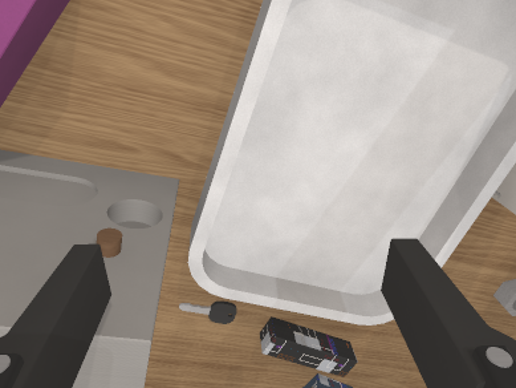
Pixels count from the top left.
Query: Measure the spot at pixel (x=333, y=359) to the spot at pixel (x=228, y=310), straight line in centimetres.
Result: 9.4
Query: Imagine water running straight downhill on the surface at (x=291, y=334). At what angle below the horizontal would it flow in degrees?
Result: 89
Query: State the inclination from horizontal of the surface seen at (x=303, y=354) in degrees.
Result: 1
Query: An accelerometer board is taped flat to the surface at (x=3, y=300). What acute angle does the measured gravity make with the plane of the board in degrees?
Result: 0
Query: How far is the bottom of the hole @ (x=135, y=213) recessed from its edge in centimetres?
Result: 1.5
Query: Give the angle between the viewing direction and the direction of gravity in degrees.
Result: 29
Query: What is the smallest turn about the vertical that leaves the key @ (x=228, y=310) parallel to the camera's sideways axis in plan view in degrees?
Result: 18
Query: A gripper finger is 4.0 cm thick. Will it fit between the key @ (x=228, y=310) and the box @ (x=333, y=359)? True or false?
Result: false
